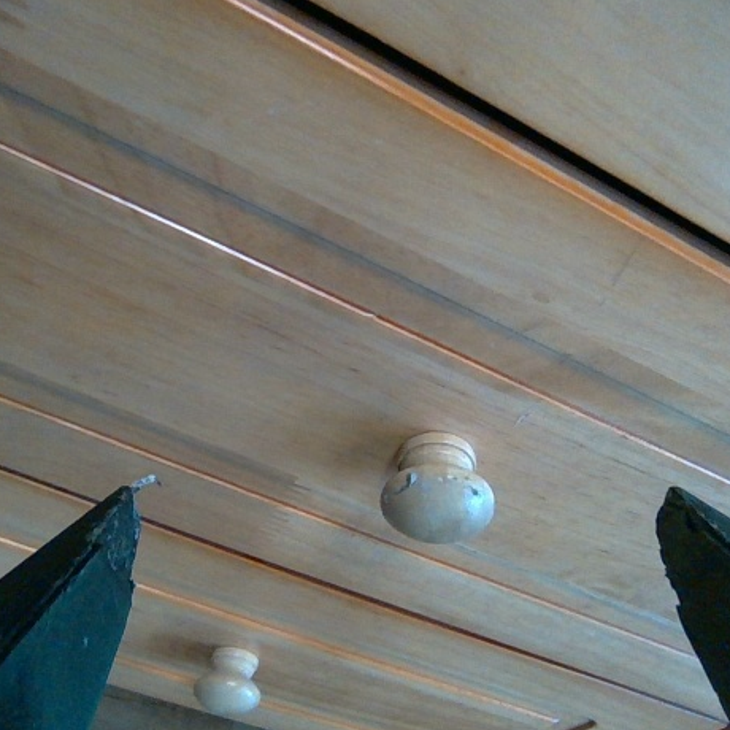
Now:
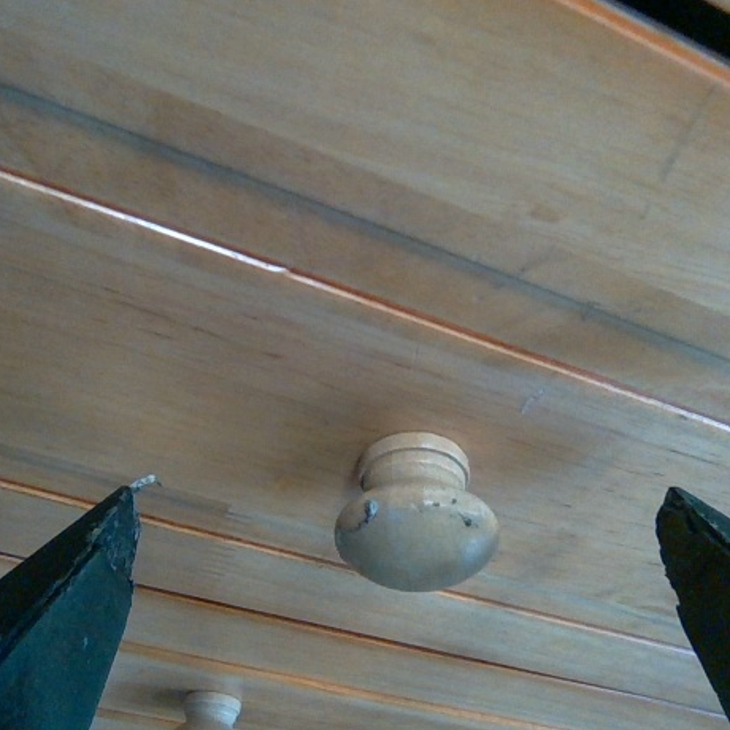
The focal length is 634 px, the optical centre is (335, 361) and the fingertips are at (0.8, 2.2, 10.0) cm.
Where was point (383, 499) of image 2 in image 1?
[419, 472]
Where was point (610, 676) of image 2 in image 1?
[566, 653]
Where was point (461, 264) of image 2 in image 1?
[486, 322]
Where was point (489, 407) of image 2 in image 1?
[494, 418]
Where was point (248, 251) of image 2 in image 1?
[352, 302]
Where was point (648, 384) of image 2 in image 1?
[602, 412]
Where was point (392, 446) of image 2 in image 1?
[424, 440]
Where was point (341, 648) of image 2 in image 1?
[354, 611]
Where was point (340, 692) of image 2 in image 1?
[344, 656]
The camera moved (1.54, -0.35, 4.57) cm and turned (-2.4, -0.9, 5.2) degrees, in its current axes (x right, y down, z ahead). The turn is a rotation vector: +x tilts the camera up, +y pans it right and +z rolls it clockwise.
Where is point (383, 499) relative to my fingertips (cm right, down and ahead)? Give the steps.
Same point in image 1: (419, 472)
Lens distortion: small
Without the rotation = (419, 472) rotated by (2.4, 0.9, -5.2) degrees = (437, 437)
Shift in y = 437 - 499 = -62 px
Pixels from centre = 437 - 361 = 76 px
Depth = (focal length × move down - pixels from centre × move ahead) / shift = (634 × (-0.35) - 76 × 4.57) / (-62) = (-221.9 - 347.32) / (-62) = -569.22 / (-62) = 9.2 cm
Right of the camera = (x - centre x) × depth / focal length = (383 - 335) × 9.2 / 634 = 0.7 cm
Down from the camera = (y - centre y) × depth / focal length = (499 - 361) × 9.2 / 634 = 2.0 cm
From the fingertips = (right, down, depth) - fingertips = (0.7, 2.0, 9.2) - (0.8, 2.2, 10.0) = (-0.1, -0.2, -0.8) cm
If I closed now, would that point be between the fingertips? yes
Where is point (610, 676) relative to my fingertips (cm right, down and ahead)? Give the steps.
Same point in image 1: (566, 653)
Lens distortion: small
Without the rotation = (566, 653) rotated by (2.4, 0.9, -5.2) degrees = (597, 601)
Shift in y = 601 - 676 = -75 px
Pixels from centre = 601 - 361 = 240 px
Depth = (focal length × move down - pixels from centre × move ahead) / shift = (634 × (-0.35) - 240 × 4.57) / (-75) = (-221.9 - 1096.8) / (-75) = -1318.7 / (-75) = 17.6 cm
Right of the camera ≈ 7.7 cm
Down from the camera ≈ 8.9 cm
From the fingertips = (right, down, depth) - fingertips = (7.7, 8.9, 17.6) - (0.8, 2.2, 10.0) = (6.9, 6.7, 7.6) cm
If I closed now, would that point be between the fingertips? no
